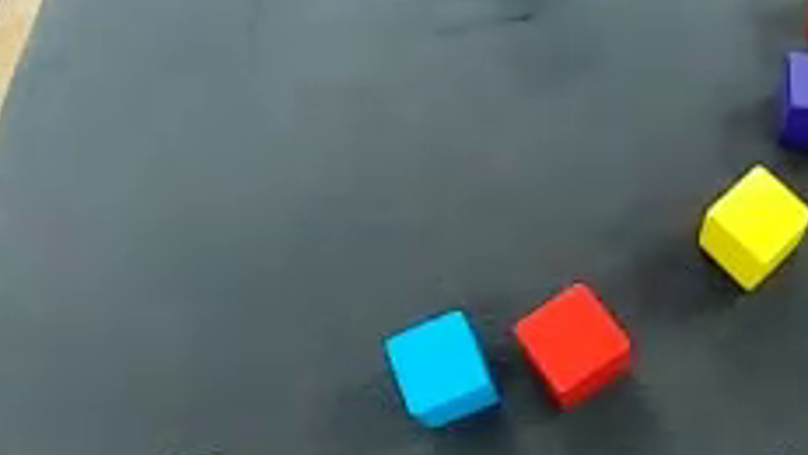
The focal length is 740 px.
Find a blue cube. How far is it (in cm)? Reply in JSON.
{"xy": [442, 372], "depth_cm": 25.3}
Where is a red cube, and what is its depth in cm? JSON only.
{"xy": [575, 344], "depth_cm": 25.1}
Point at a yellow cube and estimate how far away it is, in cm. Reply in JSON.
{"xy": [753, 225], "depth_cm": 26.1}
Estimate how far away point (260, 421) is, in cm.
28.2
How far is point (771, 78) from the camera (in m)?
0.33
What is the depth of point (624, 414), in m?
0.27
